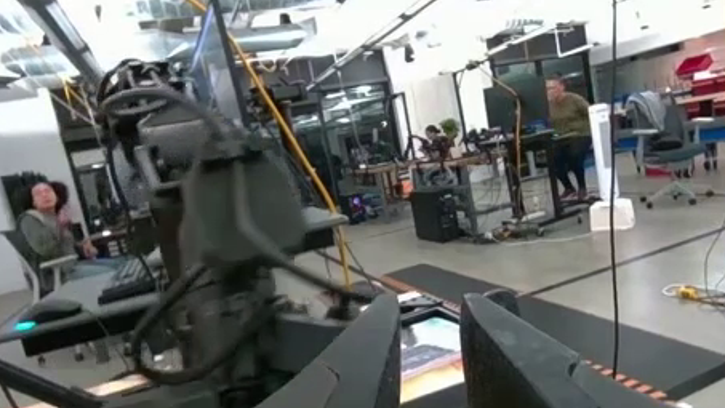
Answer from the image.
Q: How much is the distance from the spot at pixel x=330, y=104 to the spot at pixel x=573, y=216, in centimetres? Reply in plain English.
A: A straight line from the spot at pixel x=330, y=104 to the spot at pixel x=573, y=216 would be 256.6 centimetres long.
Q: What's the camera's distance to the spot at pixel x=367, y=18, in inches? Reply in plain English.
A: The spot at pixel x=367, y=18 has a depth from the camera of 197.0 inches.
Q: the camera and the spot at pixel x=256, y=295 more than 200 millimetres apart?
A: Yep.
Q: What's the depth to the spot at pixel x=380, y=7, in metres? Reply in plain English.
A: From where the picture was taken, the spot at pixel x=380, y=7 is about 4.942 metres away.
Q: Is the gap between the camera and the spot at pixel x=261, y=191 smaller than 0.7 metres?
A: Yep.
